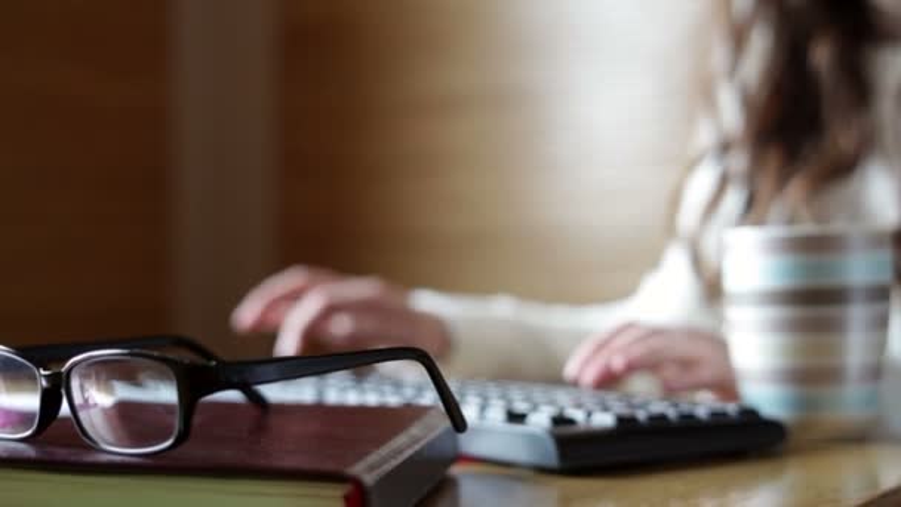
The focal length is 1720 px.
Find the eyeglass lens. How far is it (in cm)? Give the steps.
Position in the image: (125, 402)
Edges: (70, 381), (177, 421)
Span in the image = sqrt((177 - 70)^2 + (421 - 381)^2) = 114 px
True span ≈ 4.6 cm
Distance = focal length * true span / span in the image = 1720 * 4.6 / 114 = 69.4 cm
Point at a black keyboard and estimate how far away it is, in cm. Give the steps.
Position in the image: (557, 421)
Edges: (268, 390), (780, 439)
Span in the image = sqrt((780 - 268)^2 + (439 - 390)^2) = 514 px
True span ≈ 24.9 cm
Distance = focal length * true span / span in the image = 1720 * 24.9 / 514 = 83.3 cm
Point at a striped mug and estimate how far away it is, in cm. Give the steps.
Position in the image: (809, 322)
Edges: (795, 226), (824, 436)
Span in the image = sqrt((824 - 795)^2 + (436 - 226)^2) = 212 px
True span ≈ 11.3 cm
Distance = focal length * true span / span in the image = 1720 * 11.3 / 212 = 91.7 cm
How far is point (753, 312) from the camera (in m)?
0.928
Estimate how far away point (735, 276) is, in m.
0.940
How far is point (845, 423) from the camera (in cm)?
92.4
